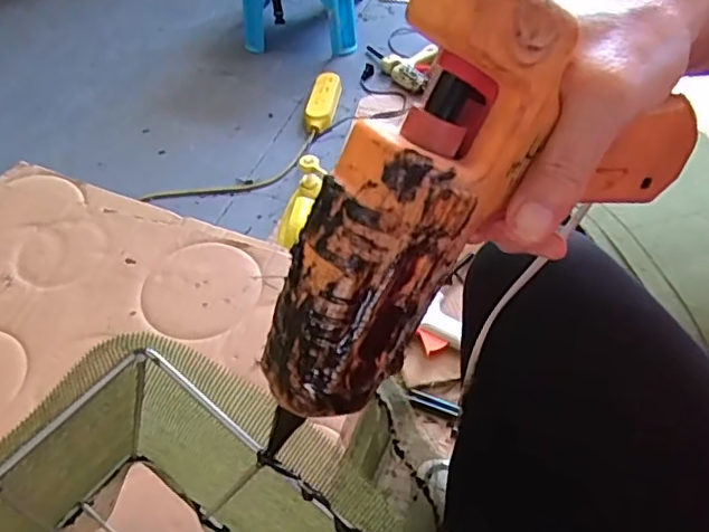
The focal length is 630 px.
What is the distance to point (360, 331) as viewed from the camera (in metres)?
0.208

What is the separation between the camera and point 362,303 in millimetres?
203

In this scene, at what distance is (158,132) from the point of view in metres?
1.385

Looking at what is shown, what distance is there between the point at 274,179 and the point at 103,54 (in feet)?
2.361

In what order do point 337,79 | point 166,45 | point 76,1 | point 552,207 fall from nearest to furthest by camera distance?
point 552,207, point 337,79, point 166,45, point 76,1

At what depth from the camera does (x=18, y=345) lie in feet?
1.918

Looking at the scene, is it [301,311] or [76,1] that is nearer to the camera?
[301,311]

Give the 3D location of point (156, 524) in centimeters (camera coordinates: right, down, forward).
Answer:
(-15.1, 19.7, 48.1)

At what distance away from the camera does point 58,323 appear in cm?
60.0

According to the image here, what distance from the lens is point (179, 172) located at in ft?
4.225

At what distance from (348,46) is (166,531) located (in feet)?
4.383

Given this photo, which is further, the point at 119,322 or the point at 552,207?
the point at 119,322

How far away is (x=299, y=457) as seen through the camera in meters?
0.253

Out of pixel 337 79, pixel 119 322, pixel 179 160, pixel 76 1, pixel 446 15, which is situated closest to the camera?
pixel 446 15

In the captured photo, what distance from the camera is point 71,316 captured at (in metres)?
0.603

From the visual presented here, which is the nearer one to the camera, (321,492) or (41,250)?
(321,492)

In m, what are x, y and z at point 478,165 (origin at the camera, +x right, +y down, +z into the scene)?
(0.039, -0.031, 0.198)

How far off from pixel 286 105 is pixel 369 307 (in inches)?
51.00

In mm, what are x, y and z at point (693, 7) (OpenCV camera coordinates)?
(119, -91, 222)

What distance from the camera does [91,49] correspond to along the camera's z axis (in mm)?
1619

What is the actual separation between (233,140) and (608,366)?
102.4 centimetres

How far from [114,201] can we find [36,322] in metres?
0.166
